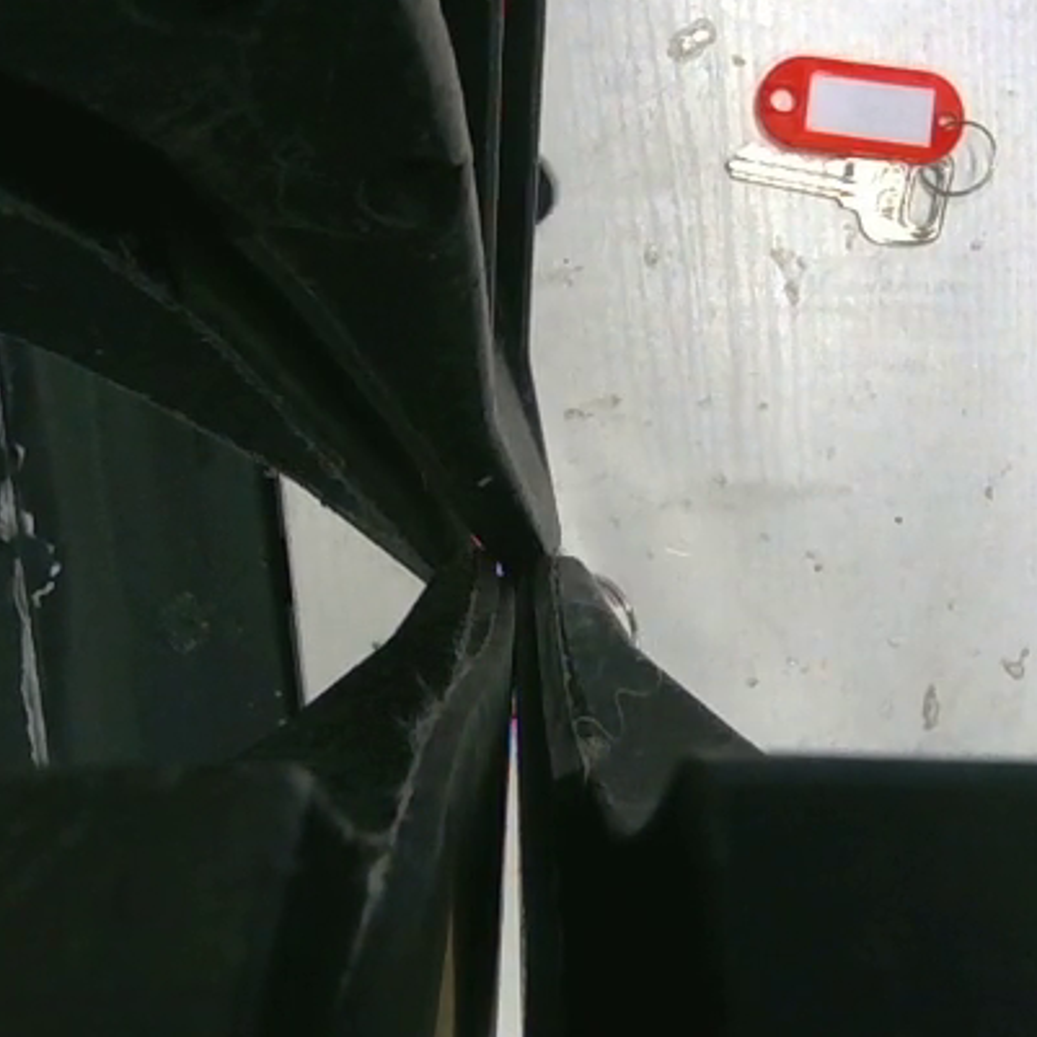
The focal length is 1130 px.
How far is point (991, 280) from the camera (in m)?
0.272
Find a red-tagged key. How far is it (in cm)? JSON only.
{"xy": [836, 107], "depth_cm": 26.6}
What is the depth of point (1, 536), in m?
0.276
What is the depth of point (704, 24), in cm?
26.6
